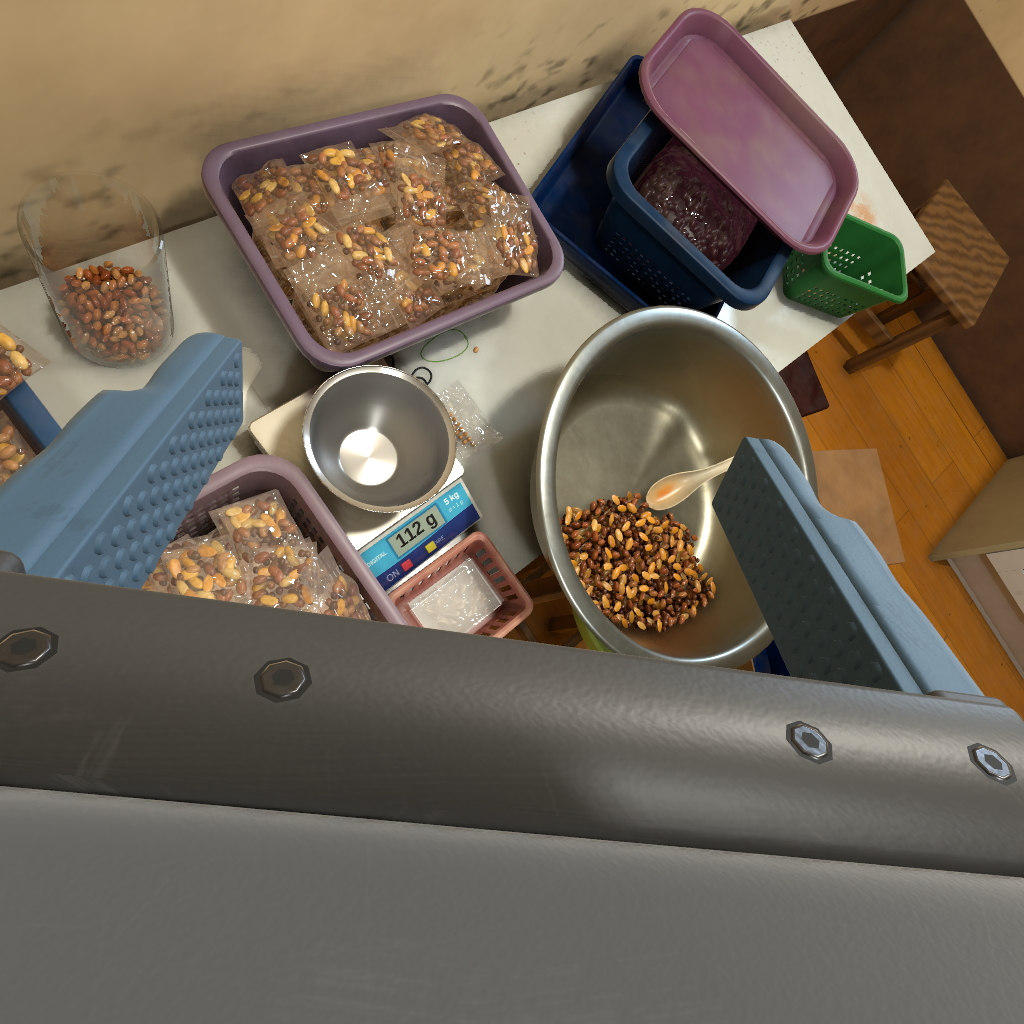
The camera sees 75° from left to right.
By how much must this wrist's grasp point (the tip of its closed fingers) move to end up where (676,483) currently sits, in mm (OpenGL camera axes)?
(225, 20, -753)

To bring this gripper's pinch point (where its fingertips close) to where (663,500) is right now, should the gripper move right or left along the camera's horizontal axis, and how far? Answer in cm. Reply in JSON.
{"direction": "right", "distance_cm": 20.7}

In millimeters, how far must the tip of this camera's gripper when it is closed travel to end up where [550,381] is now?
739

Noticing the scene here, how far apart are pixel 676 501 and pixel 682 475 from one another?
0.036 meters

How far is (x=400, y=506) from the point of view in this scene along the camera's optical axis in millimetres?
644

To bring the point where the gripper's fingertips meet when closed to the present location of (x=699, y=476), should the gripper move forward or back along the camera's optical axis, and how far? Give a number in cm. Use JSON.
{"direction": "forward", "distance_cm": 75.0}

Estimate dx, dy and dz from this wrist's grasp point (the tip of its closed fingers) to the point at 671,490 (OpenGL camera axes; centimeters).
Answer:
(21.9, 1.0, -75.2)

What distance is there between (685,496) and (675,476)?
3.0 centimetres

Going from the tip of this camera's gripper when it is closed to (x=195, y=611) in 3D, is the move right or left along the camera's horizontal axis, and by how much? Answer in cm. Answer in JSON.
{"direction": "left", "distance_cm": 2.6}

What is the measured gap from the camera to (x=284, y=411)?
687mm

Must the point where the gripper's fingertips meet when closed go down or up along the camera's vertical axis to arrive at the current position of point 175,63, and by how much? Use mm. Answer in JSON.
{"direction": "up", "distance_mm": 358}

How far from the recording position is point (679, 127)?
0.863 m

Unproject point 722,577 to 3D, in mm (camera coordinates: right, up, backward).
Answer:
(284, -88, -903)

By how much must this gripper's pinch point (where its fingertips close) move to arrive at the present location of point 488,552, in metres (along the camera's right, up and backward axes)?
(-0.023, -0.064, -0.594)

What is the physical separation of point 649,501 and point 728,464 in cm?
11.7

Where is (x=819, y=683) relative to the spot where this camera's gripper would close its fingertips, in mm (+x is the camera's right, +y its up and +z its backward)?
(37, -38, 78)

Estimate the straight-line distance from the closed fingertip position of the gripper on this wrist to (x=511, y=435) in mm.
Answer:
685

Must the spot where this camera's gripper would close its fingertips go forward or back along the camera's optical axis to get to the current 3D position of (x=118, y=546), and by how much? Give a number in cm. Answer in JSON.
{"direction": "back", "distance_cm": 5.8}

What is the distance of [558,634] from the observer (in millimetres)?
1406

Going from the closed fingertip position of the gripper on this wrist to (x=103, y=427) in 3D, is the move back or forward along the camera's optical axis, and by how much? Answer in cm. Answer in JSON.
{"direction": "back", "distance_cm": 5.0}
